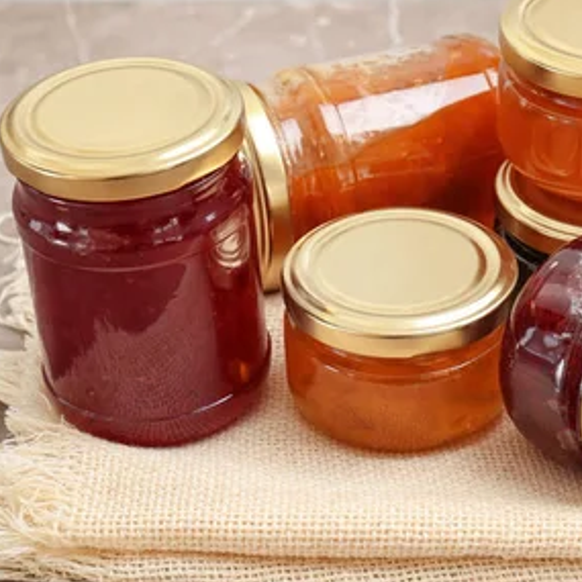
the jar of dark red jam at (139,248) grasp width (mm) = 65
range the jar of dark red jam at (139,248) to the gold metal lid at (121,129) (mm) = 35
est. distance the tall jar with orange jam at (372,139) to the woven linen cloth at (319,511) (mm) = 141
the jar of dark red jam at (139,248) length estimate (mm) = 111
